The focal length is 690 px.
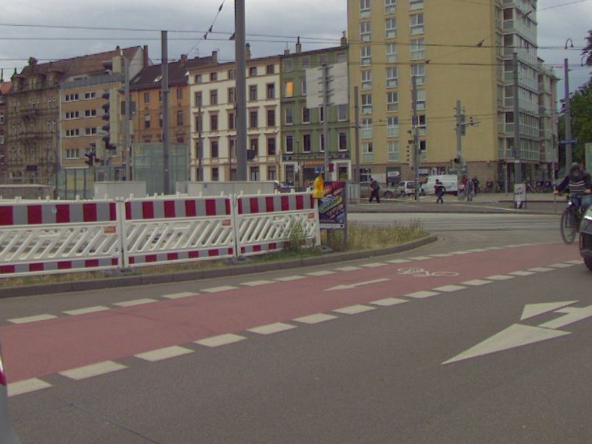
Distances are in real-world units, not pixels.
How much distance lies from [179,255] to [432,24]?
7385 cm

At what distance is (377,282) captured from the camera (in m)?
9.62

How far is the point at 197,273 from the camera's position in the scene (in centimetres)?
994

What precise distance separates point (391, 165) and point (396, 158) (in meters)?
0.95

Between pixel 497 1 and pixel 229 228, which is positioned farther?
pixel 497 1

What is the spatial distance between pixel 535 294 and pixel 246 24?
973cm

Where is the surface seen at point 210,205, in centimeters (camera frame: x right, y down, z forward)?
(-133, -23, 1071)

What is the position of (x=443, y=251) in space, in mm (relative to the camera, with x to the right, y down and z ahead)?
(2598, 489, 13680)

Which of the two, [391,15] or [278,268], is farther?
[391,15]

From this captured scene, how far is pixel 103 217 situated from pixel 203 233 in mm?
2983

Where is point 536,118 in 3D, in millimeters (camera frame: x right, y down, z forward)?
(26797, -11668, 87152)

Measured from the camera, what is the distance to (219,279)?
977 centimetres

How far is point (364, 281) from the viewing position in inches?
383

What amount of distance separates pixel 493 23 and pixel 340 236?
69.0 metres

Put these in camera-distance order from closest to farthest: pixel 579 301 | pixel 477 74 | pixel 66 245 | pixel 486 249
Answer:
pixel 579 301, pixel 486 249, pixel 66 245, pixel 477 74

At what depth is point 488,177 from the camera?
255 ft

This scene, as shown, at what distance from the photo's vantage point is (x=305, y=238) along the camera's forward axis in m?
12.5

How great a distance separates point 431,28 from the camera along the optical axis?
260ft

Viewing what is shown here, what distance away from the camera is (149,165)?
165ft

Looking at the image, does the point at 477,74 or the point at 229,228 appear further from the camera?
the point at 477,74

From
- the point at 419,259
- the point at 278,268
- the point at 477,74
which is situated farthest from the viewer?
the point at 477,74

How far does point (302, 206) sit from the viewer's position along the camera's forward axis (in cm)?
1241

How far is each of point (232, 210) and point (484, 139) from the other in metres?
69.9
